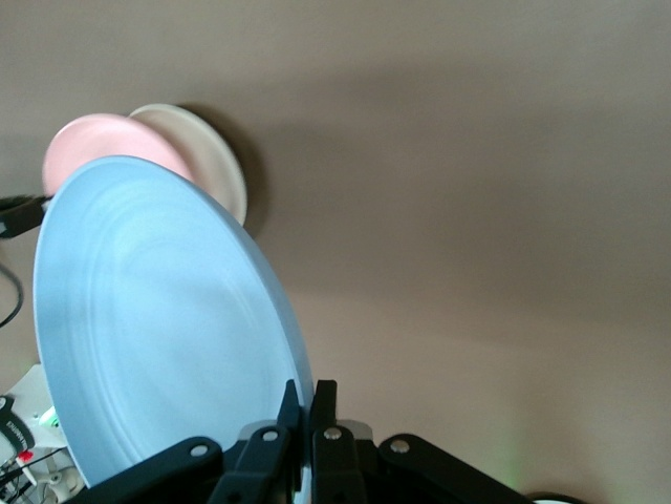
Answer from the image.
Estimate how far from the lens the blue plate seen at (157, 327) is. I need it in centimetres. ~23.0 centimetres
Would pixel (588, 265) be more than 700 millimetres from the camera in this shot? no
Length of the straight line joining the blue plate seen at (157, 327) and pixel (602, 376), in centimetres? ~47.2 centimetres
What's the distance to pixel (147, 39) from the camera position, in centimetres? ~46.5 centimetres
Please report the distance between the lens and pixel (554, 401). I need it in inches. ~19.5 inches
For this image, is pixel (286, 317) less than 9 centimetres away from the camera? no
